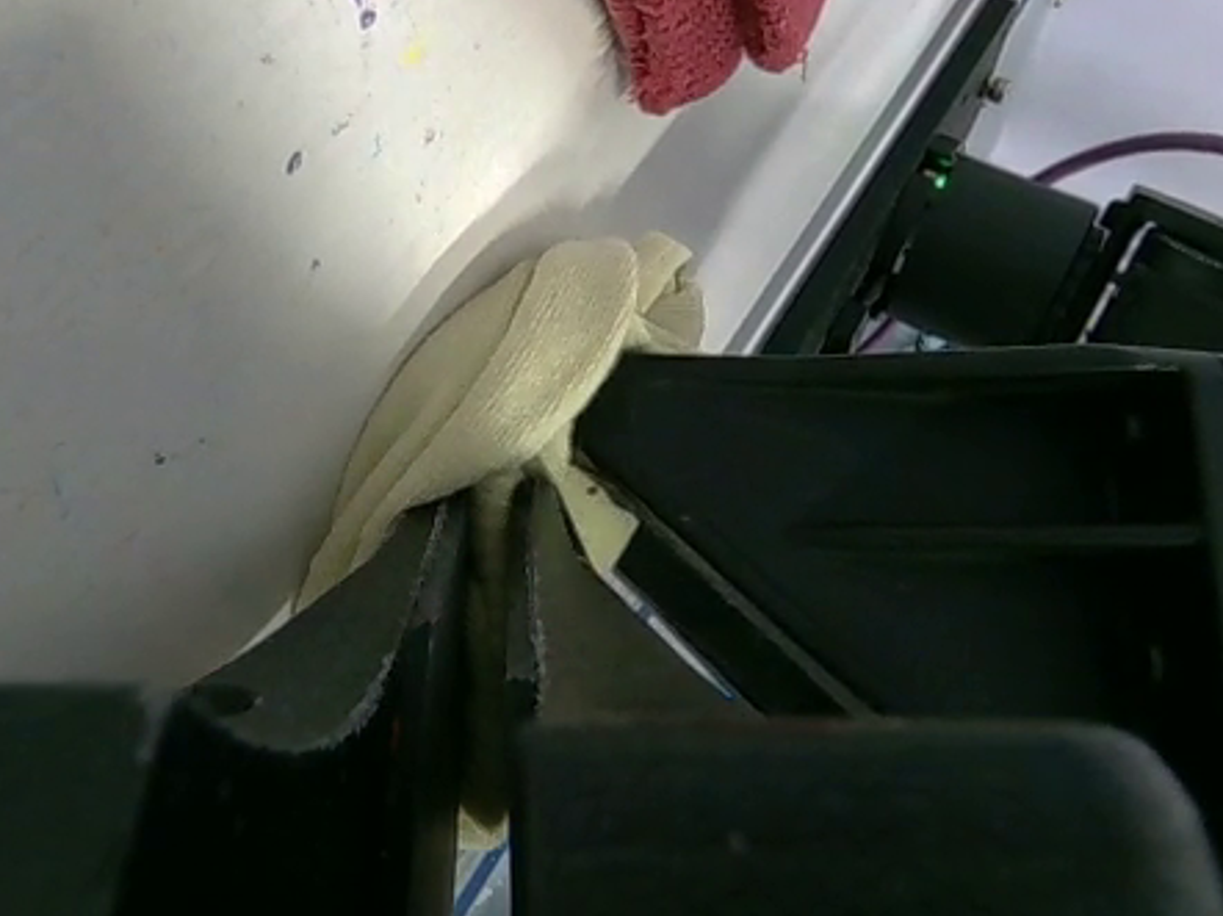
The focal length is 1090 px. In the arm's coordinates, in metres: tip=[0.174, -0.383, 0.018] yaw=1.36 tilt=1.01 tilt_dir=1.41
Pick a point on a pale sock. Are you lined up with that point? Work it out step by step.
Pale sock: pixel (527, 363)
Going straight down, the gripper lands at: (495, 498)
Error right in the picture ≈ 0.005 m
Error up in the picture ≈ 0.024 m
Picture right, in the arm's axes = (cos(yaw), sin(yaw)) = (cos(1.36), sin(1.36)) = (0.209, 0.978)
Picture up, in the arm's axes = (-sin(yaw), cos(yaw)) = (-0.978, 0.209)
Move = error right × picture right + error up × picture up = 0.005 × (0.209, 0.978) + 0.024 × (-0.978, 0.209) = (-0.022, 0.010) m
Target = tip + move = (0.174, -0.383) + (-0.022, 0.010) = (0.152, -0.373) m
Distance to move = √((-0.022)² + 0.010²) = 0.024 m
Lined up (within 0.02 m)? 0.024 ≥ 0.02, so no
